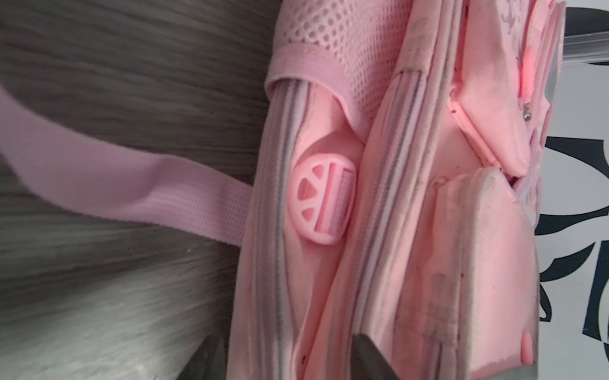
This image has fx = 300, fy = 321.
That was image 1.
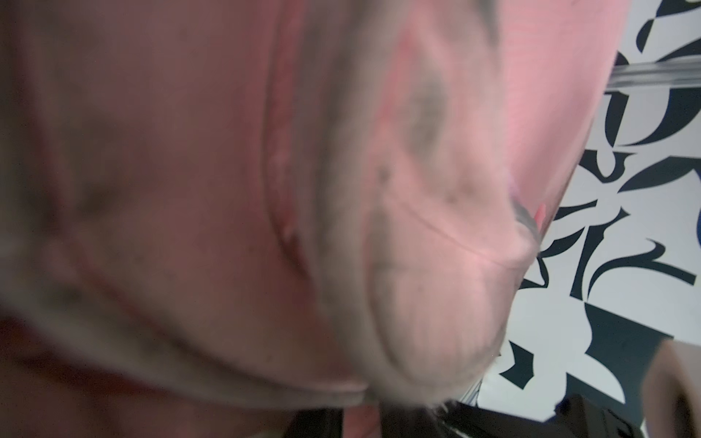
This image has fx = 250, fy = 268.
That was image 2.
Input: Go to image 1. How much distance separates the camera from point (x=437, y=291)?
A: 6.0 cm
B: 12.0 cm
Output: B
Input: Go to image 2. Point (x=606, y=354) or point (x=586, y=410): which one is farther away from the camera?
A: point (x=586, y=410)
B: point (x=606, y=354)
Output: B
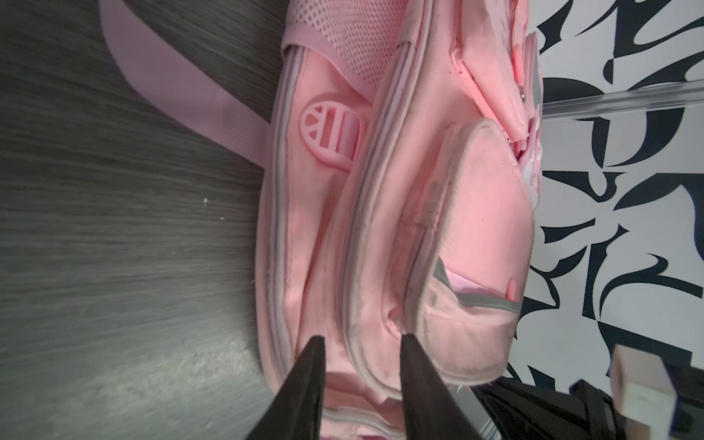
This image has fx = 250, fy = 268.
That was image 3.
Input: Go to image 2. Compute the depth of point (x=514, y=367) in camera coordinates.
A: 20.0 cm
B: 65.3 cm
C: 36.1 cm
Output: B
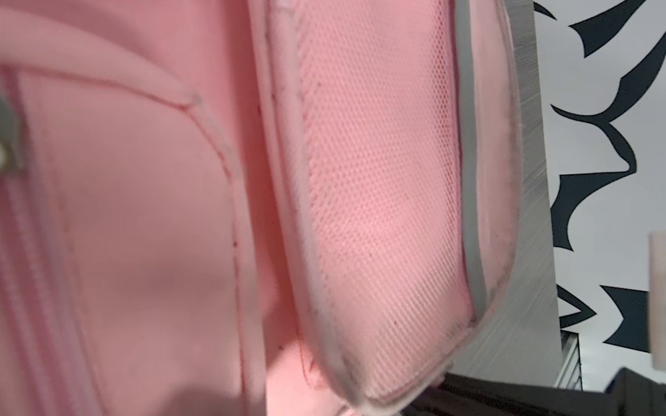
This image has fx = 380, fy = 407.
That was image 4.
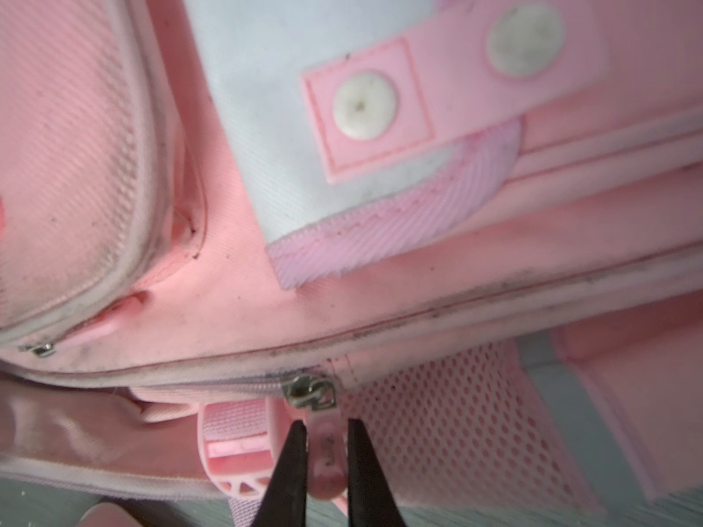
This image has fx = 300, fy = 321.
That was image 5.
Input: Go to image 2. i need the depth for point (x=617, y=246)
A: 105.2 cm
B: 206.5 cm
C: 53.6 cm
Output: C
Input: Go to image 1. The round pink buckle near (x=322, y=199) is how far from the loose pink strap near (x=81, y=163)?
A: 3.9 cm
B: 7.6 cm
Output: B
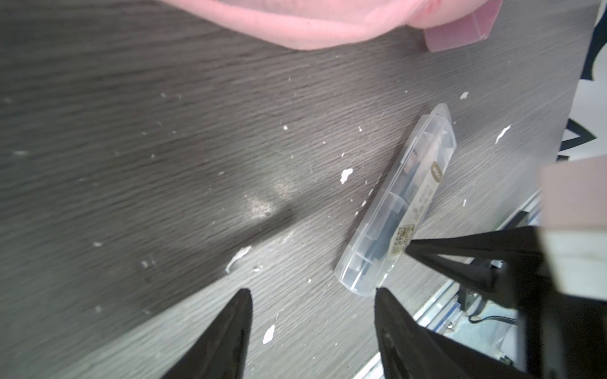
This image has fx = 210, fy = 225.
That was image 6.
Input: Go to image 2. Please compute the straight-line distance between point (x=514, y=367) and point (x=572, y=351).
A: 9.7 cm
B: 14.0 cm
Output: B
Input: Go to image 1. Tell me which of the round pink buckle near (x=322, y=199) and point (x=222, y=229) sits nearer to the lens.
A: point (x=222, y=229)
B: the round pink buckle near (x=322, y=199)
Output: B
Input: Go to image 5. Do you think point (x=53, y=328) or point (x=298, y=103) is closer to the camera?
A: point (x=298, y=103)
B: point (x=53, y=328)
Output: A
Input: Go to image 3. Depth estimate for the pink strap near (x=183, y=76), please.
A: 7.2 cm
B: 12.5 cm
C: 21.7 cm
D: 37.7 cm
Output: B
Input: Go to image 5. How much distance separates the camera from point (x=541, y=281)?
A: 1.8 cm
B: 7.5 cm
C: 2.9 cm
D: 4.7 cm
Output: B
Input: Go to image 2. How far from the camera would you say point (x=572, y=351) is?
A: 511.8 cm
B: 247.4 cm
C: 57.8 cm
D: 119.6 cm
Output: C
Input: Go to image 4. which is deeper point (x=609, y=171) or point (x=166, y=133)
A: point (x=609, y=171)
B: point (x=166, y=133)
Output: A
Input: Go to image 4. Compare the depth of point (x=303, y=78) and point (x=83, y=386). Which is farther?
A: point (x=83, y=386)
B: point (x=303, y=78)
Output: B
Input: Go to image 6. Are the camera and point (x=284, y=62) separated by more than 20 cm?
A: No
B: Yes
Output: A
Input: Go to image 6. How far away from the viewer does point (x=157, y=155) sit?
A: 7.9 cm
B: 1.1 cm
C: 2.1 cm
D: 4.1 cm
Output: A
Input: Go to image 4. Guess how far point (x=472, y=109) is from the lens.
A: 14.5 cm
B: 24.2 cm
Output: A
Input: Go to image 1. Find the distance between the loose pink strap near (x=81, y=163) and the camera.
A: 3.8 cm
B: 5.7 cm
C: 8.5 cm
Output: C
